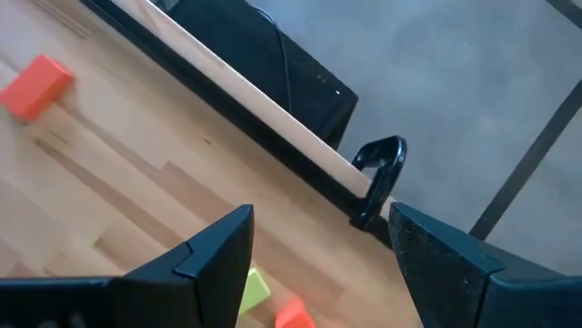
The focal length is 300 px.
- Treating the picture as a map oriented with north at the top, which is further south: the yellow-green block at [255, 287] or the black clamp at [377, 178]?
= the yellow-green block
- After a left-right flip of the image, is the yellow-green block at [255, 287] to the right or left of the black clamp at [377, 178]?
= right
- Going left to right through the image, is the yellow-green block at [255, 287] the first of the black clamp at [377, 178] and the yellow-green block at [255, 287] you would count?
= yes
